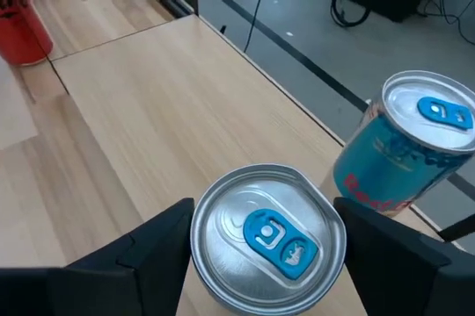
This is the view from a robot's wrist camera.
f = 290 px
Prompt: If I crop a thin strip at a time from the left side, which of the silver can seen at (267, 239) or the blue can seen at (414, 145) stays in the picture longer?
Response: the blue can

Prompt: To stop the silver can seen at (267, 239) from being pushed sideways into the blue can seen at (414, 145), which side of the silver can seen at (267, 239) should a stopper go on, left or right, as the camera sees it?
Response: right

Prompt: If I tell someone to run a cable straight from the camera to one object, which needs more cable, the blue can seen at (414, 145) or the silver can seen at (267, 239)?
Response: the blue can

